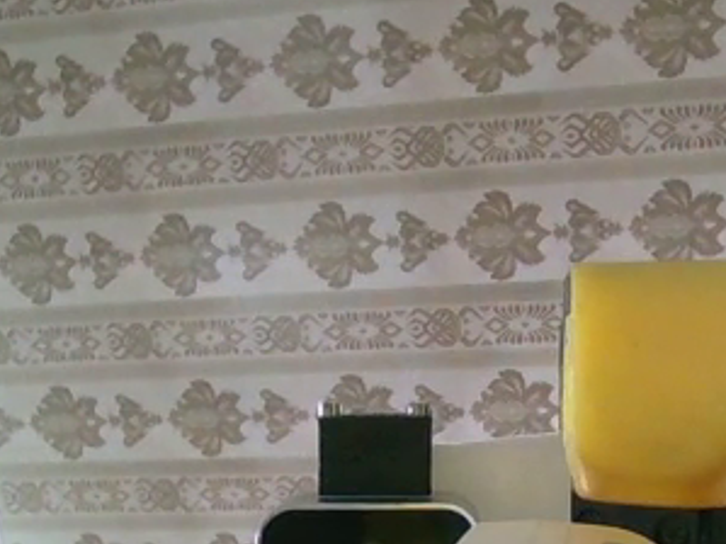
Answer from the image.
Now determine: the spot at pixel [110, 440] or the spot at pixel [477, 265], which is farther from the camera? the spot at pixel [110, 440]
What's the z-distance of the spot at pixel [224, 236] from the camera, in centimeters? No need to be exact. 82 cm
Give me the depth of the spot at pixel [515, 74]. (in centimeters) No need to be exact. 72 cm
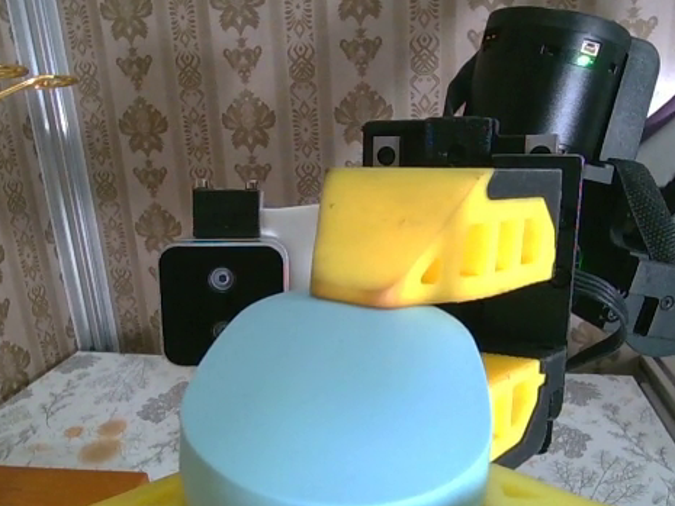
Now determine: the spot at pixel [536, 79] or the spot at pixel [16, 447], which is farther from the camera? the spot at pixel [16, 447]
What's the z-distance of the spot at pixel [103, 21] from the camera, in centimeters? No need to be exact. 70 cm
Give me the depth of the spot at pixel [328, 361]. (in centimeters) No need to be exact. 8 cm
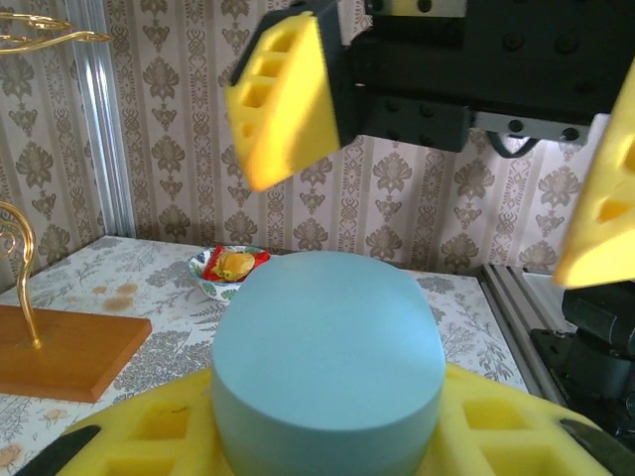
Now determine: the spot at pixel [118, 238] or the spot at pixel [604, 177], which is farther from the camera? the spot at pixel [118, 238]
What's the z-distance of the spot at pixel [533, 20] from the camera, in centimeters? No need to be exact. 12 cm
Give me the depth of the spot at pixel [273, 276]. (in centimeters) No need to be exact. 8 cm
